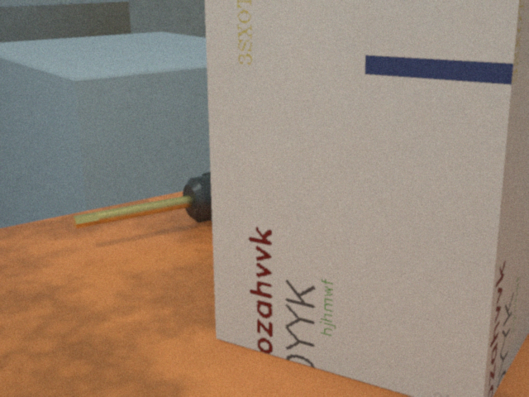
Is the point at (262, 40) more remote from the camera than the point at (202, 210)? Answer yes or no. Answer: No
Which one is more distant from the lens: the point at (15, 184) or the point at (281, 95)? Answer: The point at (15, 184)
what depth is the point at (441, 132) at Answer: 184 mm
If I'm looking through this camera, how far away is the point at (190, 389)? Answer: 215 mm
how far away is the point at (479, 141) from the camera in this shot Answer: 180 mm
